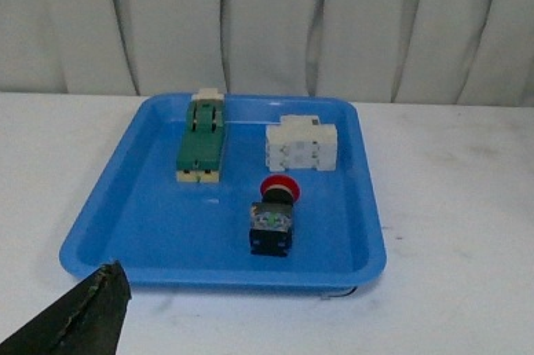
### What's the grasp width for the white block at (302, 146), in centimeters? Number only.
7.6

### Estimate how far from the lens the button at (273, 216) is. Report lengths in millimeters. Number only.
475

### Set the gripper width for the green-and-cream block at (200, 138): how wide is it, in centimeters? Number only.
4.5

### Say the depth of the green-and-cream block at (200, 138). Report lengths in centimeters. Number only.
60.3

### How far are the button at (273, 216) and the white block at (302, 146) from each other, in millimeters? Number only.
132

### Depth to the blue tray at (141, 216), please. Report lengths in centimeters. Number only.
52.6

